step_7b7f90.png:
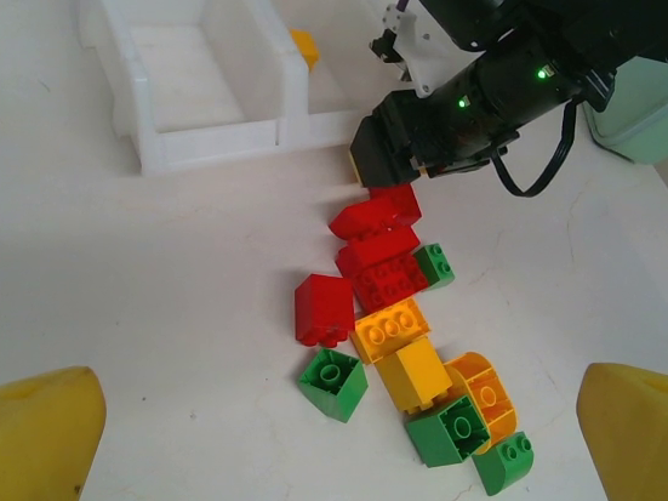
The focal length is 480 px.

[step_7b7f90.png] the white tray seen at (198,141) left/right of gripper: left
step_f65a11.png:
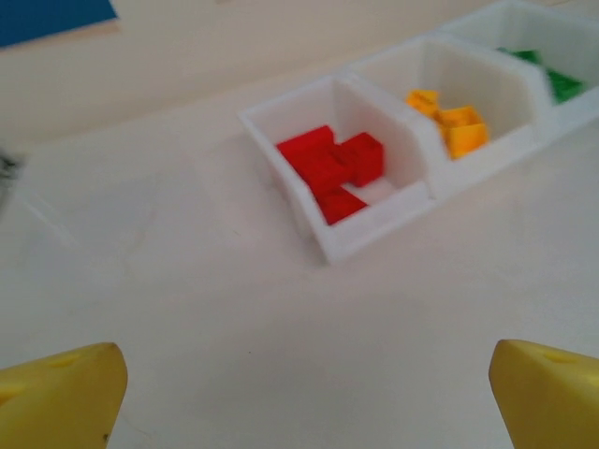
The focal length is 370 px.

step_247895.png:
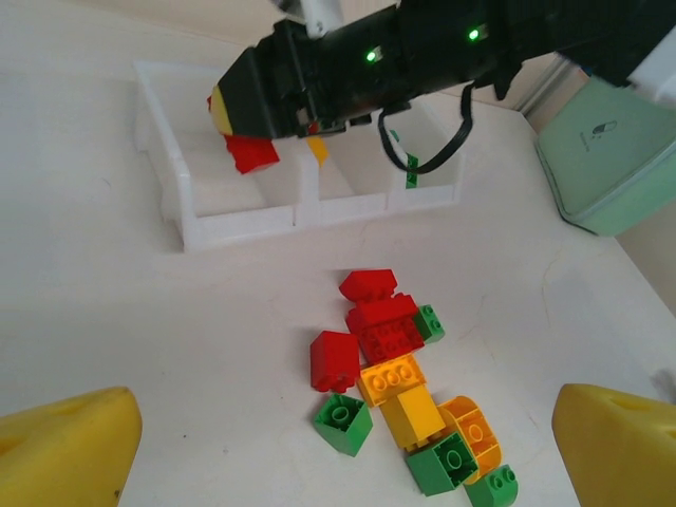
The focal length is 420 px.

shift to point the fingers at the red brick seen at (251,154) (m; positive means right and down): -0.07, 0.00
